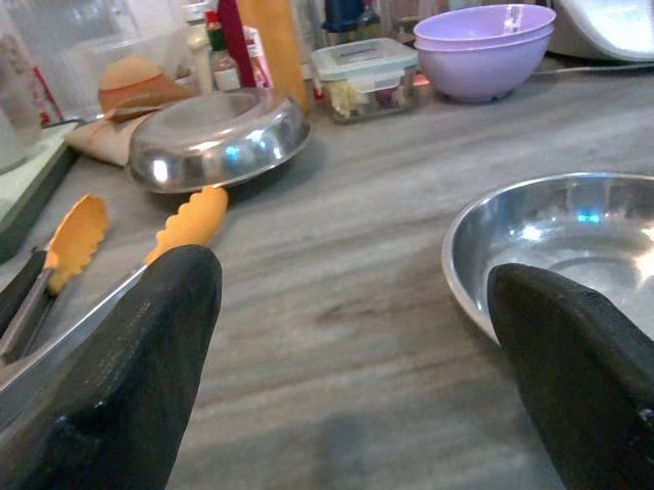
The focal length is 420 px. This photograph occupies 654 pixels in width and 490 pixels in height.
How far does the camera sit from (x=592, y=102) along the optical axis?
387mm

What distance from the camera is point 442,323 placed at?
19.9cm

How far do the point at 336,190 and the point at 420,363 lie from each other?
0.584ft

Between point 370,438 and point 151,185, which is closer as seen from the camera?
point 370,438

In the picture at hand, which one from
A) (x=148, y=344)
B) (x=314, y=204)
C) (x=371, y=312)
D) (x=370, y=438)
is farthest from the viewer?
(x=314, y=204)

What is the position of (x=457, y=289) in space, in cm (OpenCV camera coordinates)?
(5.4, 1.9, 17.5)

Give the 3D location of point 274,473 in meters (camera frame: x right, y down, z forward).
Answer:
(-0.021, 0.087, 0.156)

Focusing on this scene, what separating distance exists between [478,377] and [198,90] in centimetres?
42.8

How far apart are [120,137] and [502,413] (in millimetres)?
445

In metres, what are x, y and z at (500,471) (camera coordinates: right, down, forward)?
(0.059, 0.079, 0.142)

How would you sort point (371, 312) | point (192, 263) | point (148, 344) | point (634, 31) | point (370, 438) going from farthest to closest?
point (634, 31) → point (371, 312) → point (370, 438) → point (192, 263) → point (148, 344)

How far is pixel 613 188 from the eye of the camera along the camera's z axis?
0.220 metres

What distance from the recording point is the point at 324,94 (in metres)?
0.466

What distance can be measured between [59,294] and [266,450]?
18.8 cm

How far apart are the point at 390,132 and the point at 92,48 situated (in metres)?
0.503

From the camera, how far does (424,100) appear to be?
1.526ft

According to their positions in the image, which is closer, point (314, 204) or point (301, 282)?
point (301, 282)

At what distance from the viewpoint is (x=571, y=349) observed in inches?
2.70

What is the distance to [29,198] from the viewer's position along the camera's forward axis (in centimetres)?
36.5

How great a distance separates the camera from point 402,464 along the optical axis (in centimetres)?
15.0

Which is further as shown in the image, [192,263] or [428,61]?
[428,61]

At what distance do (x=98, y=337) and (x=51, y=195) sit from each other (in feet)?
1.395

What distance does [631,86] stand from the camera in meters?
0.403
